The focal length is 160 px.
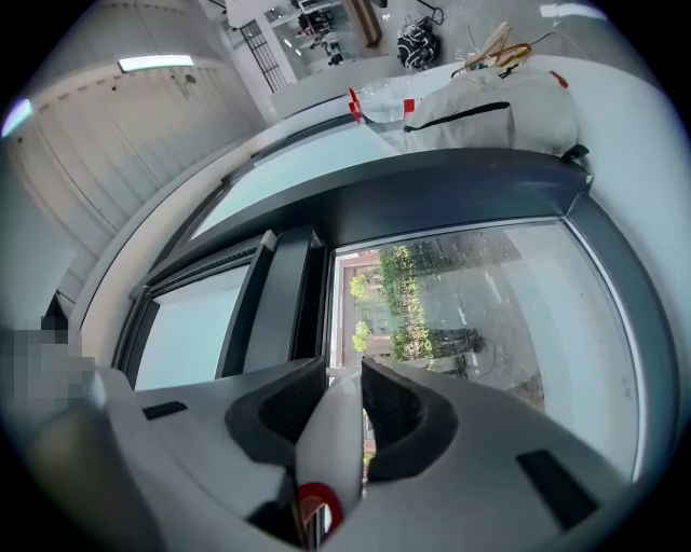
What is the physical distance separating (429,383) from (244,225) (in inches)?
12.92

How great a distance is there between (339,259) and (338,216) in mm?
97

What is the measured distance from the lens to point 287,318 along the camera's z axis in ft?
0.57

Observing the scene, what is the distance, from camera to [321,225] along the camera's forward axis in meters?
0.27

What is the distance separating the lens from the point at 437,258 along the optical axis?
27.8cm

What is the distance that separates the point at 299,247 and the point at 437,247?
25.3 cm

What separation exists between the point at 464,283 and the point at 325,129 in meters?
1.80

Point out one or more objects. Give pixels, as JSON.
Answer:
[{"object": "window glass", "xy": [475, 313]}]

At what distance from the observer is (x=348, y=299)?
0.934 ft

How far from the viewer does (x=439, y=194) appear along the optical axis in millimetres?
210

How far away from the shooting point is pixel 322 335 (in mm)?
227

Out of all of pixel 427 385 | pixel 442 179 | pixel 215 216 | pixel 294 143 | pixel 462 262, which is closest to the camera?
pixel 427 385

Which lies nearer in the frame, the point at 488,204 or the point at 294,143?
the point at 488,204

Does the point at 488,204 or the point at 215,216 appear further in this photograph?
the point at 215,216

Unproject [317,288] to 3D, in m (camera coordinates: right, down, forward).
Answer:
(-0.042, 0.015, 0.257)

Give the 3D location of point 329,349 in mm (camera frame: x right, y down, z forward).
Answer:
(-22, 108, 235)

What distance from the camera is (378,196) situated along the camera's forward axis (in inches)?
8.72

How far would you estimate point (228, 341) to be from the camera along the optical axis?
160 millimetres
